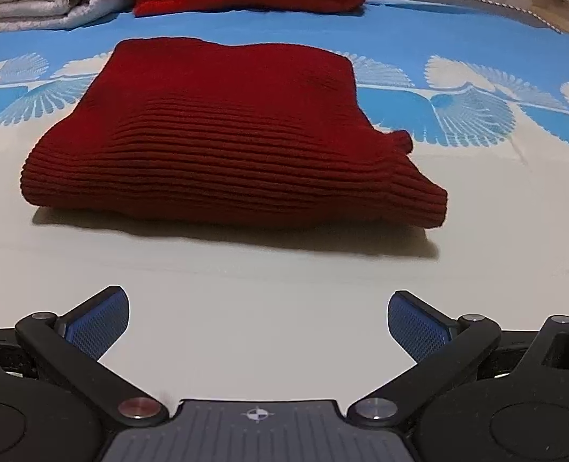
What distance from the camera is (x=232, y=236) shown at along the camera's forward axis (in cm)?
27.6

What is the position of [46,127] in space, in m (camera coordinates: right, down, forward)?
(-0.268, -0.113, 0.385)

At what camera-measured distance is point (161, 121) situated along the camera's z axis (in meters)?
0.256

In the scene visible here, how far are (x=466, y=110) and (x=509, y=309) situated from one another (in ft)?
0.985

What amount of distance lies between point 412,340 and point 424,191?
14.8cm

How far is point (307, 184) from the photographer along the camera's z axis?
241 millimetres

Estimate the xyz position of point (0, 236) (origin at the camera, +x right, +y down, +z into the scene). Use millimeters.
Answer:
(-224, 9, 262)

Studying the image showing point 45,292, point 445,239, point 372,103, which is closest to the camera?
point 45,292

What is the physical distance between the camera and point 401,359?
210 mm

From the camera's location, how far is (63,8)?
0.695 meters

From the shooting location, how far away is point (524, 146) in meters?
0.389

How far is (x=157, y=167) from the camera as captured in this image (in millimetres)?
250

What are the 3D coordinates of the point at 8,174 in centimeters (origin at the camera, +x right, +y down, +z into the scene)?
(-26.7, -5.0, 32.0)

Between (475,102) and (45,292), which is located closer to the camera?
(45,292)

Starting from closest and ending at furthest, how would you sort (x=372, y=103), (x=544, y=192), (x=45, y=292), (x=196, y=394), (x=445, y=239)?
1. (x=196, y=394)
2. (x=45, y=292)
3. (x=445, y=239)
4. (x=544, y=192)
5. (x=372, y=103)

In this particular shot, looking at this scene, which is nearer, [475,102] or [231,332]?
[231,332]

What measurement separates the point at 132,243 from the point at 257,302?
0.329 ft

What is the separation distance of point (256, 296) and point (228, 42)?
50.8 cm

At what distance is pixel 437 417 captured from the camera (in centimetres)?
5.6

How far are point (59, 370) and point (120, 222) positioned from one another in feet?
0.768

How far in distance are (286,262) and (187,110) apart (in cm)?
12.3

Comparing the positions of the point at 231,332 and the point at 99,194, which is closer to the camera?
the point at 231,332

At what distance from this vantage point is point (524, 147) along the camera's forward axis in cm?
38.6
